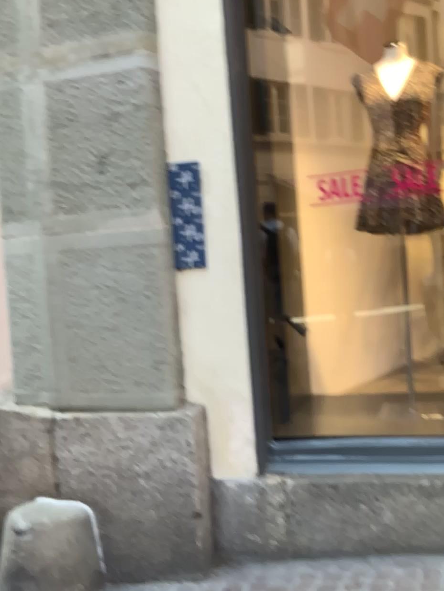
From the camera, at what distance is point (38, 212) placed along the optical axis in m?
3.43

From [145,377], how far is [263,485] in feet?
2.25

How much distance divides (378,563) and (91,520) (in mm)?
1224

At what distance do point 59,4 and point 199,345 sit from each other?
1.56m

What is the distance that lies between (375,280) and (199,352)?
1859 mm

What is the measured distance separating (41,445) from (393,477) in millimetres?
1563

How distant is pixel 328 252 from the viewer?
176 inches

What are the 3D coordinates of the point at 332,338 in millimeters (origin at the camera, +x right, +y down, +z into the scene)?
(656, 253, 4543)

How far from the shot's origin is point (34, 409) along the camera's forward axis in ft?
11.6

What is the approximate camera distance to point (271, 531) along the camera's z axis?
3.30m

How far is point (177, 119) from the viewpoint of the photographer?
3.26 meters

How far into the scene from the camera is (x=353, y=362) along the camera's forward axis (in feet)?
15.3

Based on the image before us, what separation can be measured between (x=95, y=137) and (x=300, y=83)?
1454 millimetres

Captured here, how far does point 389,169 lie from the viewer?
11.5 feet

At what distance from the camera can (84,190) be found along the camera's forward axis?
3324 millimetres

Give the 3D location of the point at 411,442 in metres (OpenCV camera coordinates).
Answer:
(0.80, 0.62, 3.20)

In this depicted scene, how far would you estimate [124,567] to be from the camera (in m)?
3.36

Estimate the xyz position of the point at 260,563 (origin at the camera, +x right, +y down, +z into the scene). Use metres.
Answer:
(0.16, 1.14, 3.25)
